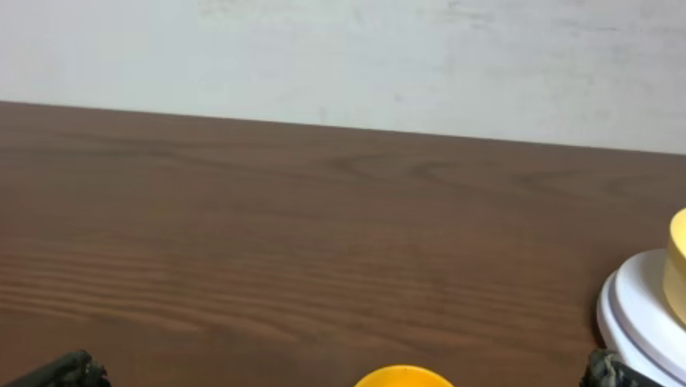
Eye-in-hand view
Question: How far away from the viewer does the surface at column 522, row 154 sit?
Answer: roughly 0.562 metres

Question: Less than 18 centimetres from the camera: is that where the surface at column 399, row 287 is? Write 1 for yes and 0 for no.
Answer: 0

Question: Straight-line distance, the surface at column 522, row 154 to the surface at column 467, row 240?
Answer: roughly 0.196 metres

